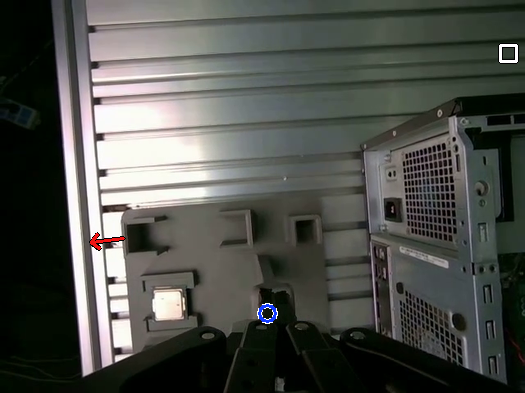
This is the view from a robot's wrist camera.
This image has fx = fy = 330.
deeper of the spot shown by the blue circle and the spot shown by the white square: The spot shown by the white square.
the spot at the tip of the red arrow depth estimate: 14.1 inches.
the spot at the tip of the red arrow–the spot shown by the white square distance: 20.4 inches.
